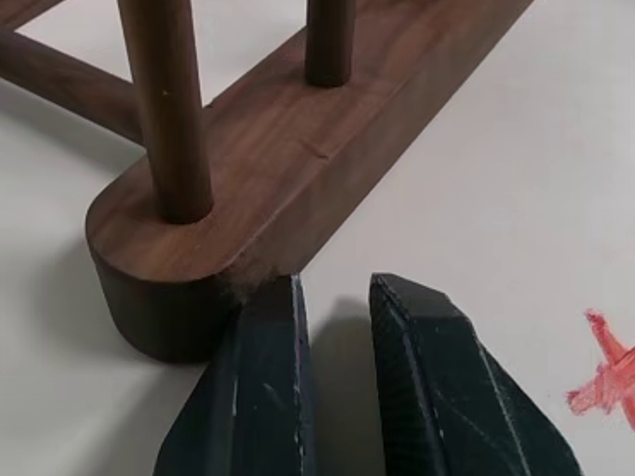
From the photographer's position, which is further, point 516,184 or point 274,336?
point 516,184

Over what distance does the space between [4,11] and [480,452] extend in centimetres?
14.2

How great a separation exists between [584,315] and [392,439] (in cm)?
4.3

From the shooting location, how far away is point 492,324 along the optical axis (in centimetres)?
10.6

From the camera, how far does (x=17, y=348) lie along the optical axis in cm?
9.5

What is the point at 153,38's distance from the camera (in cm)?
7.1

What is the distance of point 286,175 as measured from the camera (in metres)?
0.096

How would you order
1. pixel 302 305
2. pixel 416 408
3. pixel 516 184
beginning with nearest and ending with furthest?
pixel 416 408
pixel 302 305
pixel 516 184

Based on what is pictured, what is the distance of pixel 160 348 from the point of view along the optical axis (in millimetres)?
93

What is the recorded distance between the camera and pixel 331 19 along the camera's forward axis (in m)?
0.101

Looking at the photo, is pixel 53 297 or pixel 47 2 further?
pixel 47 2

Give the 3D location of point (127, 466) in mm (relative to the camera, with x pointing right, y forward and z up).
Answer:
(-24, 85, -29)

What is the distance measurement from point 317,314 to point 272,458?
0.046 m

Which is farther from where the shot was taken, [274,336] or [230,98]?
[230,98]

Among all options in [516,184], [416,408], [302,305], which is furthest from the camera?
[516,184]

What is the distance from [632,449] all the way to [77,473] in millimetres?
74

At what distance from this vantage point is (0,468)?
8.3cm

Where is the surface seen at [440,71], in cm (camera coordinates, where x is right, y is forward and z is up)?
(2.3, 12.6, 3.1)

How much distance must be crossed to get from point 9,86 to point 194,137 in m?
0.076

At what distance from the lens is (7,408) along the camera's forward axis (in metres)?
0.088

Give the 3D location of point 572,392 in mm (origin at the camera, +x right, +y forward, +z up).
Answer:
(36, 98, -22)

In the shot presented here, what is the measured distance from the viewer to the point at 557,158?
131 mm

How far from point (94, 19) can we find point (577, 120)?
112 mm
